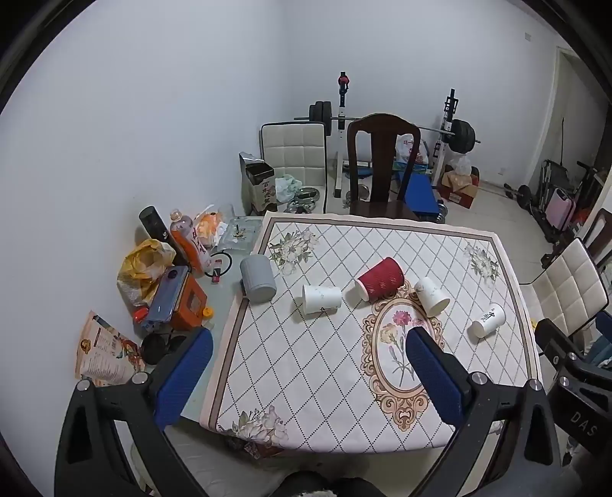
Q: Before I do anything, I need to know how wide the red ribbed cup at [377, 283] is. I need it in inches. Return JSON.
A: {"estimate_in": 3.1}
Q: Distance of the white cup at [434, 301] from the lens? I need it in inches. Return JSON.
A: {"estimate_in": 19.8}
